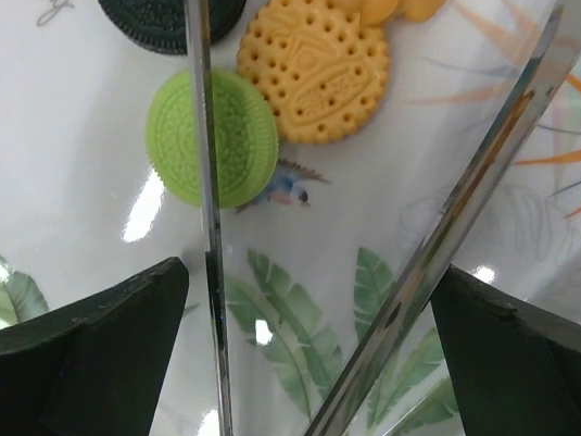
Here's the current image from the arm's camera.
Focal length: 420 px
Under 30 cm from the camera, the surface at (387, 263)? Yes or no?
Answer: yes
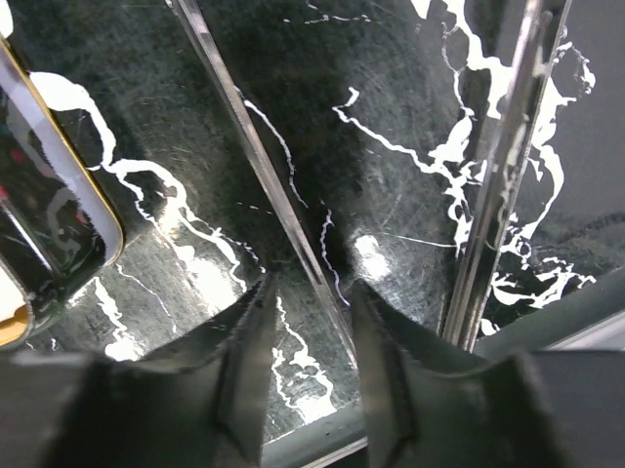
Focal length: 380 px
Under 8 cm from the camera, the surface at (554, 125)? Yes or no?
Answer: no
